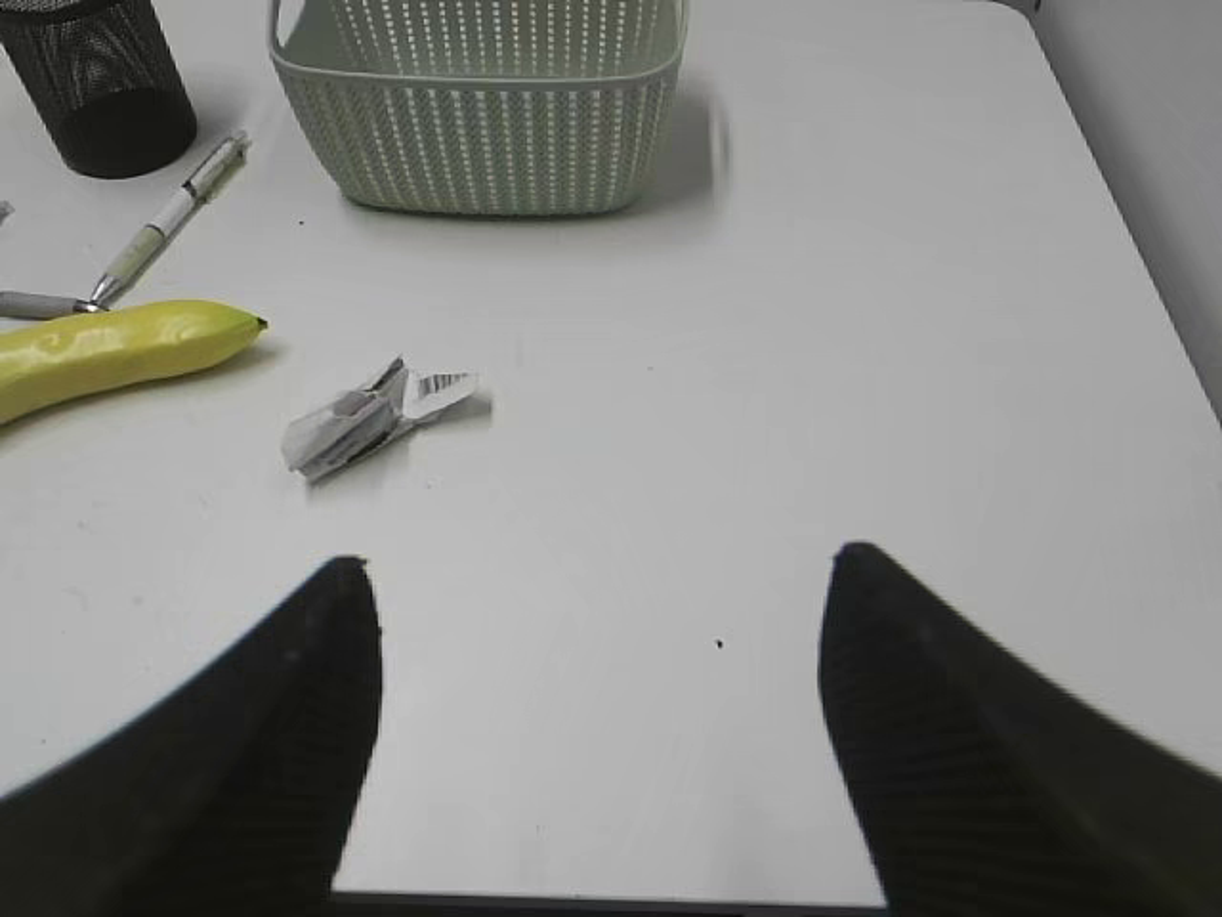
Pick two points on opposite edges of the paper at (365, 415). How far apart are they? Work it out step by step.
Physical size ≈ 8.4 cm
Edges: (285, 458), (445, 373)
Size in pixels = √((445 - 285)² + (458 - 373)²) = 181 px
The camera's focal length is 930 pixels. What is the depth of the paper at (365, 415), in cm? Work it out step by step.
Distance from the camera = focal length × physical size / size in pixels = 930 × 8.4 / 181 = 43.2 cm
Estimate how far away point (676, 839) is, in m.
0.315
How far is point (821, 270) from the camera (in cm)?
48.9
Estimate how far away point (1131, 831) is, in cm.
6.3
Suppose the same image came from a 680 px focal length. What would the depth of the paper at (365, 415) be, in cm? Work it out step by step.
Distance from the camera = focal length × physical size / size in pixels = 680 × 8.4 / 181 = 31.6 cm
